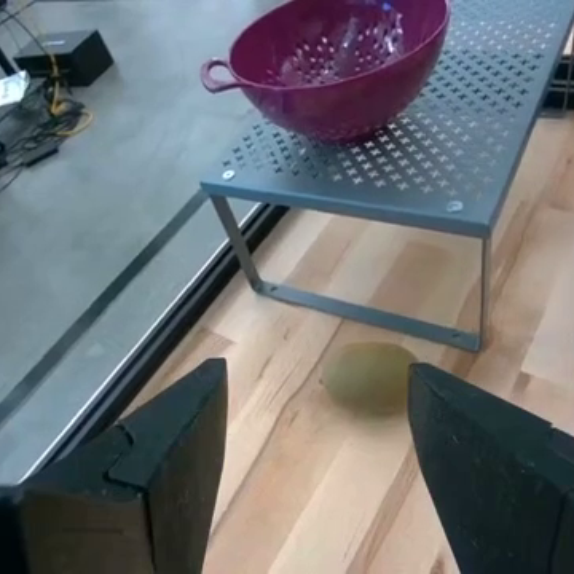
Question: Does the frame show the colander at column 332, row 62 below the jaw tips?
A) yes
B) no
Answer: B

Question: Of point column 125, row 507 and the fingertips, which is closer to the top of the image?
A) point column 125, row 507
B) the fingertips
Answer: B

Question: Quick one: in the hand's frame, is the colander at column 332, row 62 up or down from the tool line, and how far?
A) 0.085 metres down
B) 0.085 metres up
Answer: B

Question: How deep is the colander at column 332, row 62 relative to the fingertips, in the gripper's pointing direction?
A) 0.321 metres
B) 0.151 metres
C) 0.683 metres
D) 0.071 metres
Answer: A

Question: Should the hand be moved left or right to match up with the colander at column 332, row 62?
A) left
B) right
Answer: B

